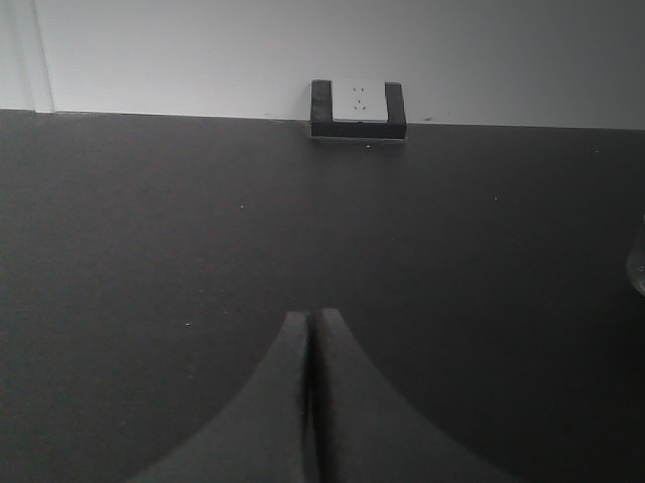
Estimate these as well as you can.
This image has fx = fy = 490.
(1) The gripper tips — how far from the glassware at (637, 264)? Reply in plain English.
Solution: From the end effector fingertips to the glassware at (637, 264) it is 42.7 cm.
